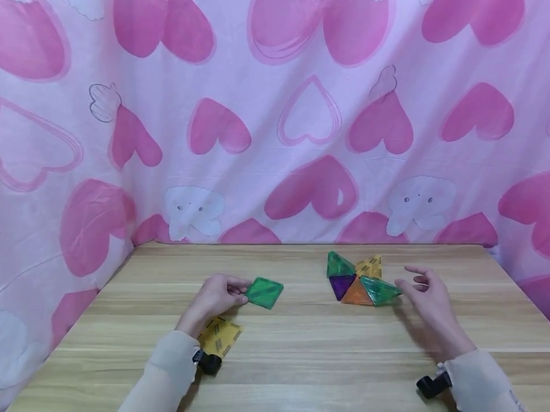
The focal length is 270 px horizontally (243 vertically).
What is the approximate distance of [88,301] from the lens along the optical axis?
0.626 metres

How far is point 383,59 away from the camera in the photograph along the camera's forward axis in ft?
1.699

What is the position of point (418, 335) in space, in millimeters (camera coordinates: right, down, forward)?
(287, 289, 514)

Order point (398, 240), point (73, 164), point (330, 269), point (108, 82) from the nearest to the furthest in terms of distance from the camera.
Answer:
point (108, 82)
point (73, 164)
point (330, 269)
point (398, 240)

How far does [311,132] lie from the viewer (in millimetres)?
607

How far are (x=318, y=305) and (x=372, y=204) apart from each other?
1.040ft

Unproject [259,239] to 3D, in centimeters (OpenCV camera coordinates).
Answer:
(-4.2, 10.8, 77.4)

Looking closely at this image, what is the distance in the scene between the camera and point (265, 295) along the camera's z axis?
62.2cm

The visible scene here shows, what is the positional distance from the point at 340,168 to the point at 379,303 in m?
0.358

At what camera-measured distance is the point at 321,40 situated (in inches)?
20.09

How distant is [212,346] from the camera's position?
524 mm

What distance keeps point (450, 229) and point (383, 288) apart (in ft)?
1.040

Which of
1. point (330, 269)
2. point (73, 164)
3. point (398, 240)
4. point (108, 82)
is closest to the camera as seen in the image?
point (108, 82)

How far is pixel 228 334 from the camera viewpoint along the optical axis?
1.781ft

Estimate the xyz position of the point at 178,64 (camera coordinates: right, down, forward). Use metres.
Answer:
(-0.189, -0.309, 0.540)

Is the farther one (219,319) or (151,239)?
(151,239)

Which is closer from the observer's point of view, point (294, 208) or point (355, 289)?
point (355, 289)

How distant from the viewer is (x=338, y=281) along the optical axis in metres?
0.623

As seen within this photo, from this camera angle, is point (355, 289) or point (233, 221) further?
point (233, 221)

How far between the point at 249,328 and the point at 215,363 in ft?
0.298

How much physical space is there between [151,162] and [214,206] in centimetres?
19.1

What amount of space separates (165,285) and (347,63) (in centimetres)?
67.3

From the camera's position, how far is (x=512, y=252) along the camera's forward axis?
66.7cm
